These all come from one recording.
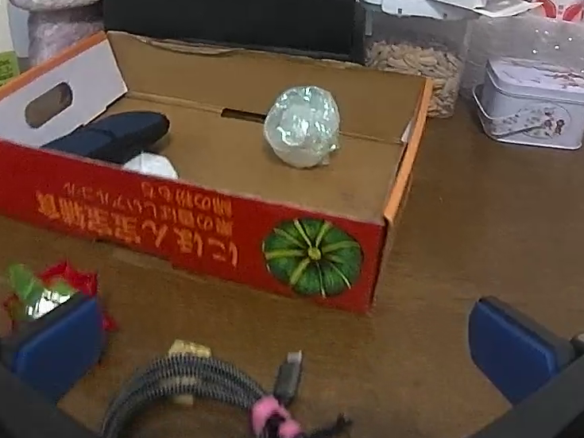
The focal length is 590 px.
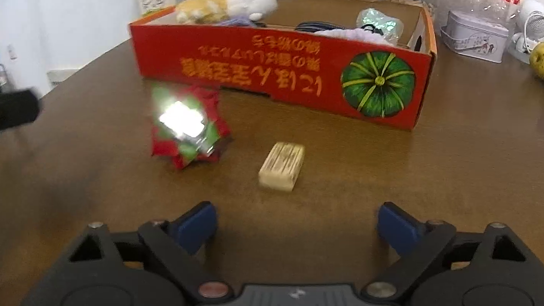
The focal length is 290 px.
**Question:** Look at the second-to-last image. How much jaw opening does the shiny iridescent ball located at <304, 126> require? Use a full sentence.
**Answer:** Measured across, the shiny iridescent ball located at <304, 126> comes to 2.4 inches.

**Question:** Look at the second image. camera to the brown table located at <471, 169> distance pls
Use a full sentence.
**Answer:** The brown table located at <471, 169> appears at a camera distance of 7.7 inches.

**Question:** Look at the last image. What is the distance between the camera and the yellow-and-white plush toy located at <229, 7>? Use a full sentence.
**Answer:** The yellow-and-white plush toy located at <229, 7> appears at a camera distance of 13.7 inches.

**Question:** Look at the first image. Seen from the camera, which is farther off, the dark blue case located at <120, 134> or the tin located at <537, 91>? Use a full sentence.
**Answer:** Comparing how far the dark blue case located at <120, 134> and the tin located at <537, 91> are from the camera, the farther is the tin.

